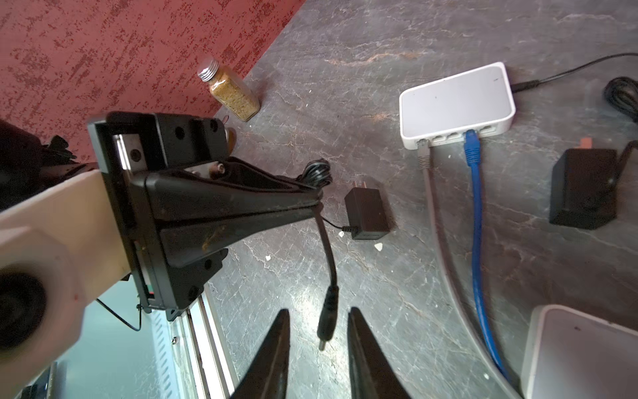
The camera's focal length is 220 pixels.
point (x=102, y=190) depth value (cm): 10.8
the white switch @ (x=456, y=103) depth value (cm): 24.4
point (x=340, y=102) depth value (cm): 36.1
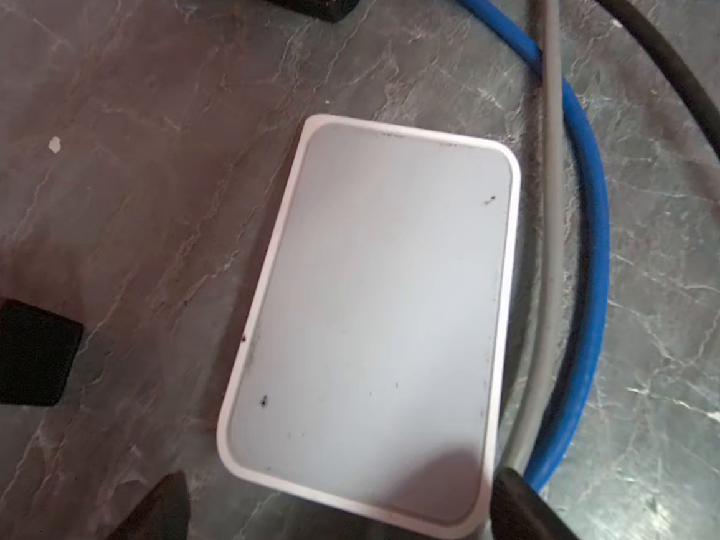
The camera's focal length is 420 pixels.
the white switch @ (x=374, y=324) depth value (cm): 11.5
point (x=425, y=102) depth value (cm): 16.3
point (x=491, y=78) depth value (cm): 16.6
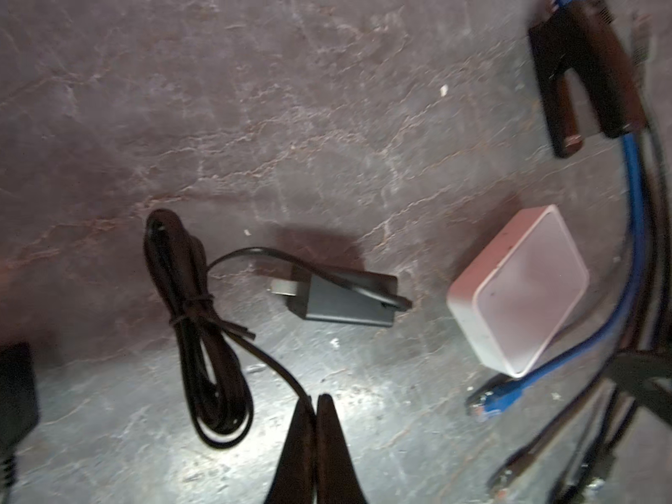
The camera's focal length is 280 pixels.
point (x=101, y=345) depth value (cm): 12.4
point (x=217, y=19) depth value (cm): 14.8
point (x=65, y=371) depth value (cm): 11.8
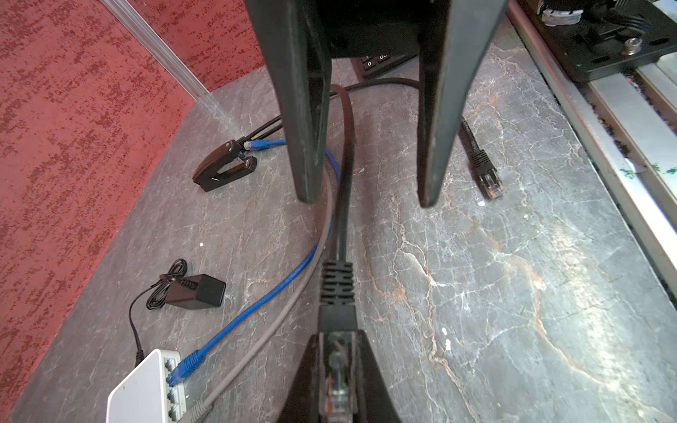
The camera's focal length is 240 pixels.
point (x=86, y=98) depth value (cm): 48.5
point (x=116, y=139) depth value (cm): 52.0
point (x=259, y=232) depth value (cm): 30.0
